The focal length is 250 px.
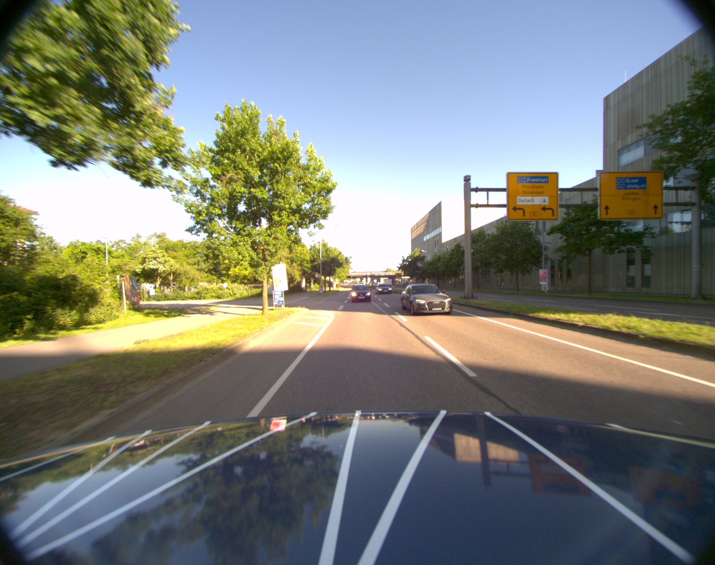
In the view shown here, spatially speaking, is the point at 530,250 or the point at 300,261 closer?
the point at 530,250

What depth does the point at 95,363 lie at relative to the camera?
18.1 feet

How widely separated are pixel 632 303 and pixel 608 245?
8360 millimetres

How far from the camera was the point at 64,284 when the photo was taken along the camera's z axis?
10.1 meters

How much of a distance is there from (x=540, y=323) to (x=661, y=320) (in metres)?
5.34

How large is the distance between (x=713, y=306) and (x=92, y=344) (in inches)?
1129

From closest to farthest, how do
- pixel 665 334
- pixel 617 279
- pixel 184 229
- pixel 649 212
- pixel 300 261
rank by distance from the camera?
pixel 665 334 < pixel 184 229 < pixel 649 212 < pixel 617 279 < pixel 300 261

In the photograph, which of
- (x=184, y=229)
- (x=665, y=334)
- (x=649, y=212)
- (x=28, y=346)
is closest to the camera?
(x=665, y=334)

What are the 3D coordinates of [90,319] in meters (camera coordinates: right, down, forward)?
(-11.51, 1.48, 10.78)

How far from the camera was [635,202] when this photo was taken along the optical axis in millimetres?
15583

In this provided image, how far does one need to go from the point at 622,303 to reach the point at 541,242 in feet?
47.9

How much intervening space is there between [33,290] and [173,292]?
3238 centimetres

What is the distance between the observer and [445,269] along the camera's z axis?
55313 millimetres

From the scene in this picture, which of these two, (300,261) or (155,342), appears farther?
(300,261)

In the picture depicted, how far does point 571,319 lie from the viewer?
26.1 feet

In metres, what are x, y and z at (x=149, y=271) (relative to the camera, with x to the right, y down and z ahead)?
(-27.90, -1.79, 33.42)

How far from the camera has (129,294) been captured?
17.9m

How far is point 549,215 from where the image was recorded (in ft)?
50.7

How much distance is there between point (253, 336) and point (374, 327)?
4216 millimetres

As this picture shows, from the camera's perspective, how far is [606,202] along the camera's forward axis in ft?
51.1

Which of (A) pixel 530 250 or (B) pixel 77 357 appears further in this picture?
(A) pixel 530 250

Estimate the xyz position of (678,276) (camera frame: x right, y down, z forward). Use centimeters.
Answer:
(2794, -81, 2194)

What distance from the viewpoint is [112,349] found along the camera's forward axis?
686cm
